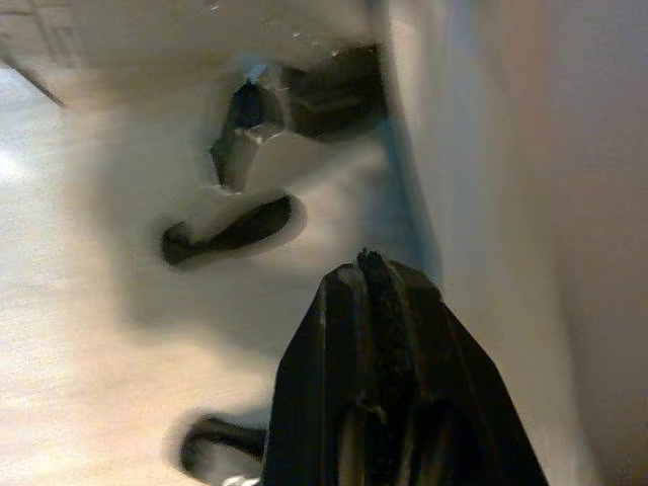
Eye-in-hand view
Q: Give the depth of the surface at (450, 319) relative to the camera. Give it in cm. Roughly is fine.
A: ~8 centimetres
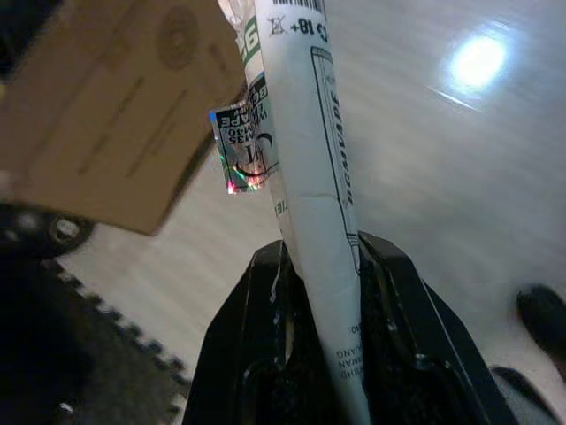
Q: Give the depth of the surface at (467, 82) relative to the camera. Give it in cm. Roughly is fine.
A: ~76 centimetres
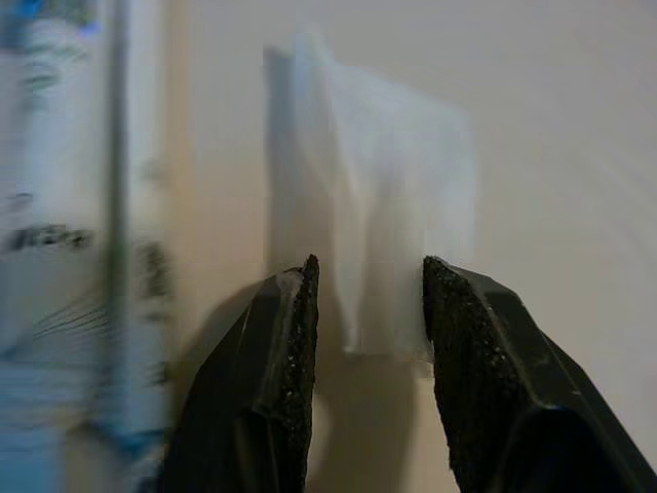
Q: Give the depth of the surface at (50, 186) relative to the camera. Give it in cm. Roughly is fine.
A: ~9 centimetres
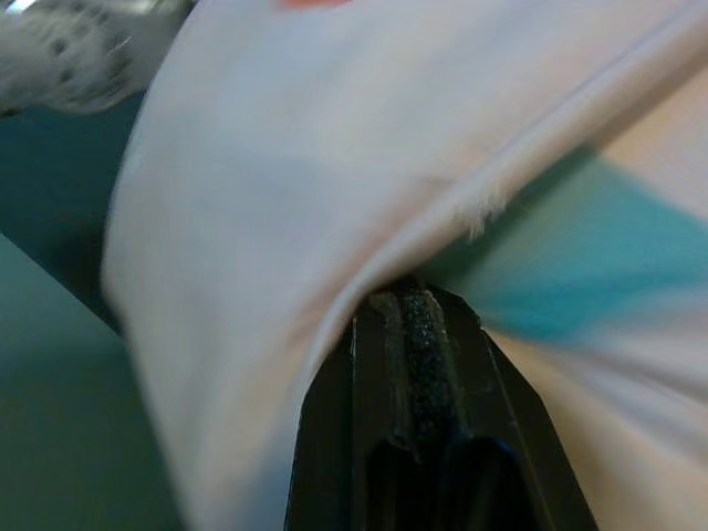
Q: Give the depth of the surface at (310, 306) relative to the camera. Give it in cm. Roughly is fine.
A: ~10 centimetres
